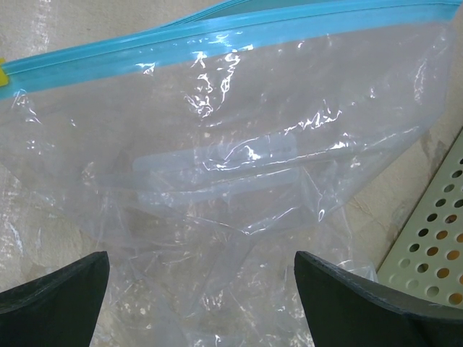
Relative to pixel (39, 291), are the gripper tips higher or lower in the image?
Higher.
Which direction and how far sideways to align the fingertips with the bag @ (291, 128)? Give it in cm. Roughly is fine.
right by 4
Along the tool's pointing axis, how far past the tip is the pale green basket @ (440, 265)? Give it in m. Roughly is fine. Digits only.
0.03
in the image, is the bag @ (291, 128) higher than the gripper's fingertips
Yes.
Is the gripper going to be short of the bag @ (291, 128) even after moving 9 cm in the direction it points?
No.
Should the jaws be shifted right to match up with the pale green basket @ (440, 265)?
Yes.
